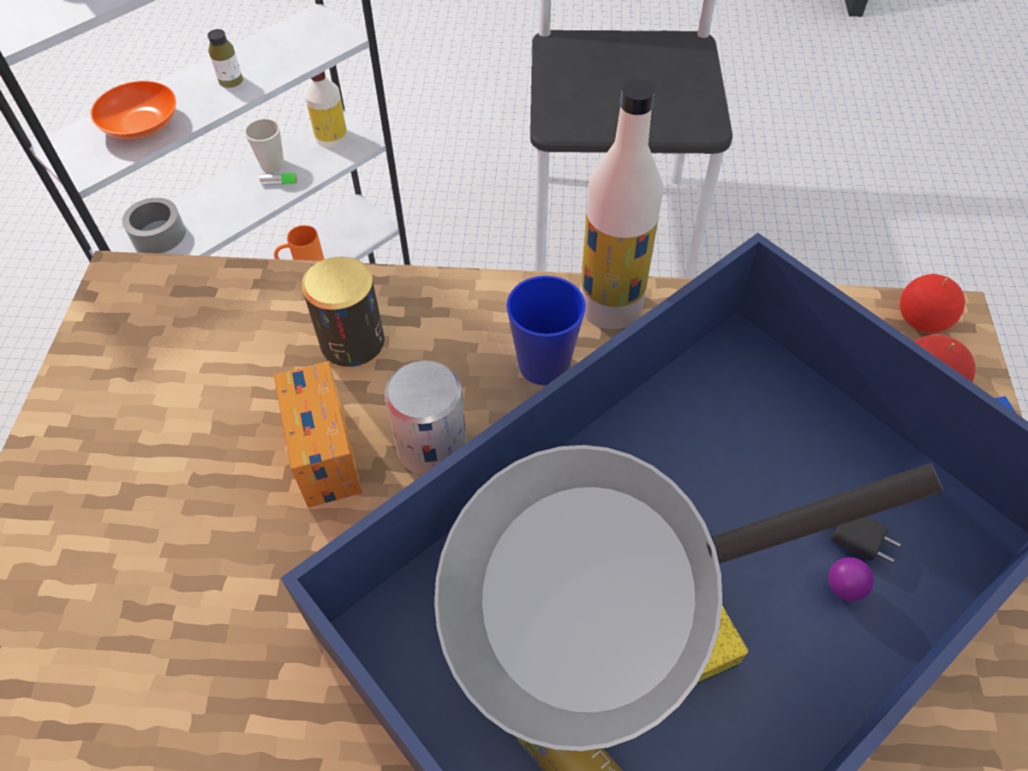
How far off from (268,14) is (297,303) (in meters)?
2.309

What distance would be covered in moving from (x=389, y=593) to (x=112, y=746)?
268mm

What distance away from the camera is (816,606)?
2.707 ft

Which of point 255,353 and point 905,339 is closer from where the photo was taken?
point 905,339

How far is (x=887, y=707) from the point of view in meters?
0.694

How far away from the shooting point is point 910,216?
7.838 ft

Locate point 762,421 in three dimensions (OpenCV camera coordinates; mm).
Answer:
(267, 38, 943)

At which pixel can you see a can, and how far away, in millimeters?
[343,311], 909 millimeters

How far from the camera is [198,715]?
2.543 feet

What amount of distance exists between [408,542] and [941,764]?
50.2 centimetres

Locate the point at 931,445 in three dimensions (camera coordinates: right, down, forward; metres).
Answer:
(0.430, 0.061, 0.902)

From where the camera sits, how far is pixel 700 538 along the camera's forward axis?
27.25 inches

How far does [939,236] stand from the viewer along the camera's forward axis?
234.6cm

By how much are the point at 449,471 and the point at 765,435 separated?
1.176ft

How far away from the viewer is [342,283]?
0.919m

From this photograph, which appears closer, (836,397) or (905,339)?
(905,339)

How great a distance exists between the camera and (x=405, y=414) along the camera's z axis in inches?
32.45

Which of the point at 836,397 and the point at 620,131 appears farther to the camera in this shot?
the point at 836,397

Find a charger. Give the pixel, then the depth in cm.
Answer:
(863, 538), 84.1 cm
